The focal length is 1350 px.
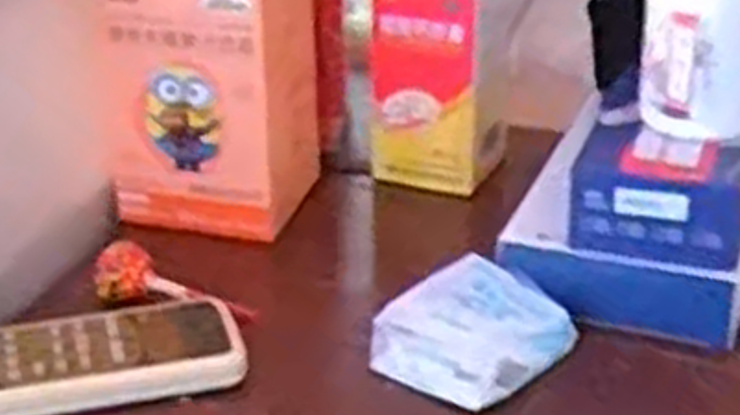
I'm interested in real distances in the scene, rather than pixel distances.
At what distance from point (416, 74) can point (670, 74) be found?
0.522 feet

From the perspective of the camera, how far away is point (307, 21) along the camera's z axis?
67.4cm

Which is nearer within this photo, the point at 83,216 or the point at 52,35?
the point at 52,35

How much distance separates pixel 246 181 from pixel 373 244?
11.2 cm

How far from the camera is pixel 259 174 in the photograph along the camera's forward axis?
2.154 ft

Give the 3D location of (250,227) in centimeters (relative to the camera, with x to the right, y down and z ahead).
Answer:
(-6.0, 1.0, 67.1)

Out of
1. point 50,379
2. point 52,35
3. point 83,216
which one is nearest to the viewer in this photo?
point 50,379

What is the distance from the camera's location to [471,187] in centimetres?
71.8

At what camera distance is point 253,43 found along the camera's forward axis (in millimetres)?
624

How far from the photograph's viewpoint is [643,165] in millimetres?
572

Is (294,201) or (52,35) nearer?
(52,35)

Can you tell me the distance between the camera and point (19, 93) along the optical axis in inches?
23.56

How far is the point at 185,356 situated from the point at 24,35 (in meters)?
0.164

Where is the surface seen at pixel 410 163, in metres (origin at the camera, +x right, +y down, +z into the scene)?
(0.021, -0.023, 0.719)

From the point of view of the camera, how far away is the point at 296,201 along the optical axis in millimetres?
699

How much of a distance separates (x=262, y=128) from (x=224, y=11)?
2.35 inches

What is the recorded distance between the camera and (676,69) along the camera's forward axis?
0.581 metres

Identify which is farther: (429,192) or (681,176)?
(429,192)

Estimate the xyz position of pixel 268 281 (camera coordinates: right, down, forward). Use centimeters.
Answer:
(-5.2, 3.8, 69.6)

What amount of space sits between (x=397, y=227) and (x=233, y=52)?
0.166 meters

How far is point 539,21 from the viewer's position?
81.6 cm

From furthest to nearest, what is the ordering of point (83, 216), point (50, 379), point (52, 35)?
point (83, 216) > point (52, 35) > point (50, 379)

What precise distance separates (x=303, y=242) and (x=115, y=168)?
106mm
